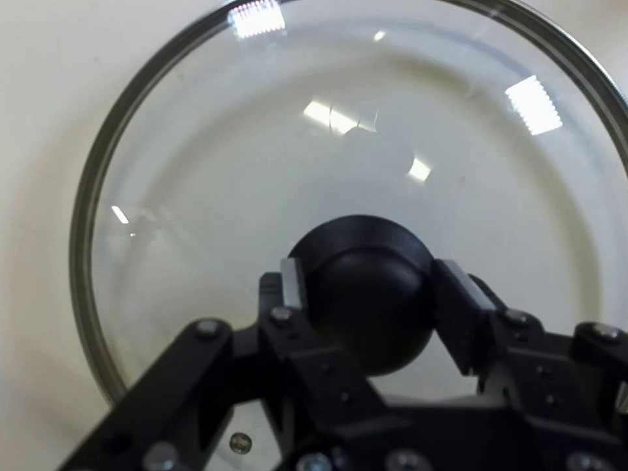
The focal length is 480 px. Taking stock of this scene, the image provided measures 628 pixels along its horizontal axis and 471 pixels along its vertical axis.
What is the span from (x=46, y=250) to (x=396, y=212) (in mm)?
170

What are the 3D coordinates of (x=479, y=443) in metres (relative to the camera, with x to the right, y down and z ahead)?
(0.030, 0.038, 0.090)

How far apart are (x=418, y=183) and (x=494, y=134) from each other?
3.9cm

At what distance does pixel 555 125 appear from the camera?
0.219 meters

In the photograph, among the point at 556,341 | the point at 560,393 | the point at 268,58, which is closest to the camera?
the point at 560,393

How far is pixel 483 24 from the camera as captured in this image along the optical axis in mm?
215

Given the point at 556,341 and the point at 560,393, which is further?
the point at 556,341

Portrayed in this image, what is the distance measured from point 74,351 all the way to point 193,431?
16.8 cm

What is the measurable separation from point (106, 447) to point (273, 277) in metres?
0.086

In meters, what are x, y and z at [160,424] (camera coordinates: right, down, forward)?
(-0.028, 0.034, 0.085)

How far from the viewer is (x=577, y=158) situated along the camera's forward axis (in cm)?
21.9

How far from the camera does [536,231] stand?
0.223m

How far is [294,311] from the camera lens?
4.99 inches

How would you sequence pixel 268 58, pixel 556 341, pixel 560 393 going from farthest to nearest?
1. pixel 268 58
2. pixel 556 341
3. pixel 560 393

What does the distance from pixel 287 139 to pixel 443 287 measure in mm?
100

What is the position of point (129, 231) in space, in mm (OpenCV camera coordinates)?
(-87, -2, 220)

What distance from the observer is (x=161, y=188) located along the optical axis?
0.219 meters

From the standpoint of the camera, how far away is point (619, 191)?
21.8cm

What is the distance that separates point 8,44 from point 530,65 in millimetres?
241

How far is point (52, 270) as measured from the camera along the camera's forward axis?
0.228 m

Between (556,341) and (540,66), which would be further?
(540,66)

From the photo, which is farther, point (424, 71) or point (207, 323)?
point (424, 71)

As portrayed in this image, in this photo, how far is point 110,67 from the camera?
220 millimetres
